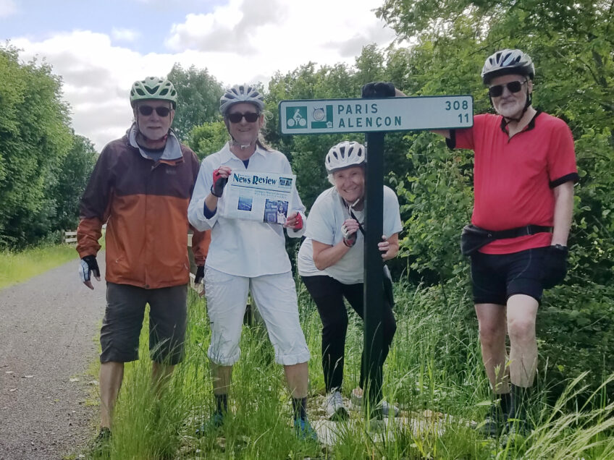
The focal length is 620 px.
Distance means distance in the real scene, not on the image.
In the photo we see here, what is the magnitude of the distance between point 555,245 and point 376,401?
1214mm

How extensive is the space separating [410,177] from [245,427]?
4167mm

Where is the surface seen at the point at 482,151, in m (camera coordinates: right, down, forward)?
(0.98, -0.44, 3.44)

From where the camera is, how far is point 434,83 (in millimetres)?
6051

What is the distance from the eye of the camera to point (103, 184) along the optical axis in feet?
11.7

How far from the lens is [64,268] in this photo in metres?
20.0

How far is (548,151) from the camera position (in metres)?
3.20

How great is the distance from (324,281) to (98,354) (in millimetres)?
3995

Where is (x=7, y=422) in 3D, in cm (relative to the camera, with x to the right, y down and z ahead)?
(-220, 142, 454)

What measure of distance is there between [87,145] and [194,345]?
1778 inches

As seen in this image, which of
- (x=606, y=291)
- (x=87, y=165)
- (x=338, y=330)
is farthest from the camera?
(x=87, y=165)

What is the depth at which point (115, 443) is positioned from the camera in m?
3.15

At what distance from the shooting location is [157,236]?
358 cm

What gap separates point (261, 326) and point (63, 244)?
95.9 ft

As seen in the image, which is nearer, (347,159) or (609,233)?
(347,159)

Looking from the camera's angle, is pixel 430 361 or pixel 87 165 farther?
pixel 87 165

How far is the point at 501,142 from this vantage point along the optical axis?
335 cm

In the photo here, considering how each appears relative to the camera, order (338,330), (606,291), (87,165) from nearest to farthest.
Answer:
(338,330) < (606,291) < (87,165)

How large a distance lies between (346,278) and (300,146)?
11.3 m

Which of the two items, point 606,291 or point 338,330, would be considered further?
point 606,291

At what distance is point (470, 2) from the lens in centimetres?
519

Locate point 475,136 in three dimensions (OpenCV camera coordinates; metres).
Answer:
(0.95, -0.53, 3.48)

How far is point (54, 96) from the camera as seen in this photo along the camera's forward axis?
99.8ft
